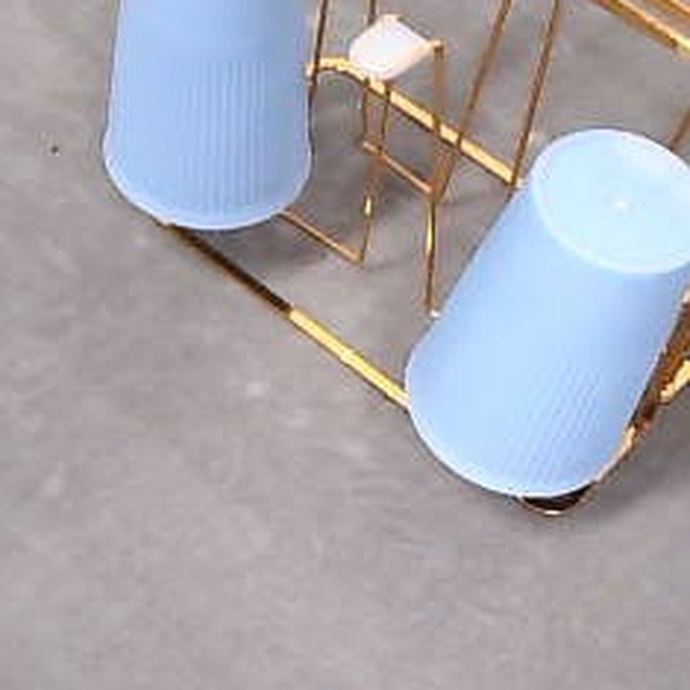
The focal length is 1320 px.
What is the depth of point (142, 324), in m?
0.537
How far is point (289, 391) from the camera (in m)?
0.526
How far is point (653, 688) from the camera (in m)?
0.476
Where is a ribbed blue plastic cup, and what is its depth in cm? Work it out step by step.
Position in the image: (207, 113)
Endpoints: (115, 45), (303, 45)
Apparent size = 303 - 115 = 188 px
Actual size ≈ 6.5 cm
Depth = focal length · actual size / apparent size = 1320 · 6.5 / 188 = 45.6 cm
